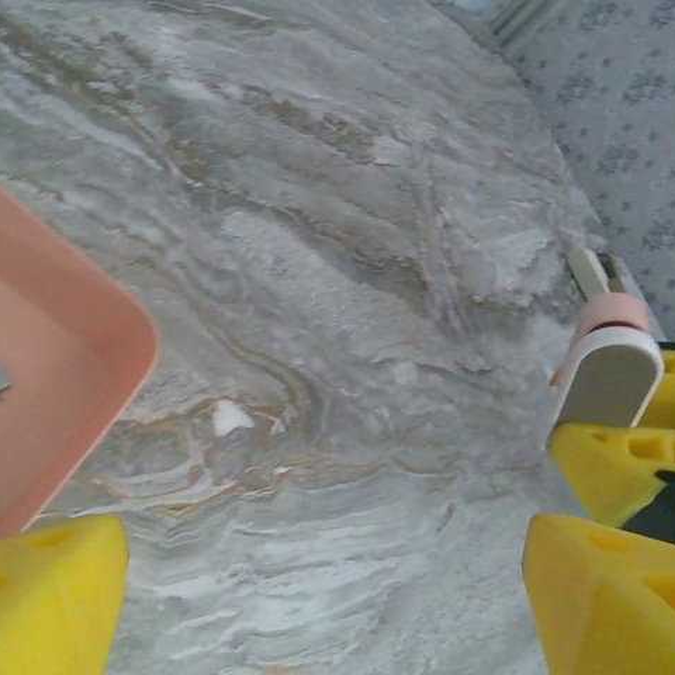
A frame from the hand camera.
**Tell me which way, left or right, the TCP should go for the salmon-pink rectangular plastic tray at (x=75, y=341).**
left

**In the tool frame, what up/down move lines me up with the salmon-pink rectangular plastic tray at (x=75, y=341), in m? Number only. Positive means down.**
0.034

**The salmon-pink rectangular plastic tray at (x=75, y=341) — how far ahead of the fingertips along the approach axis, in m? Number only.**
0.149

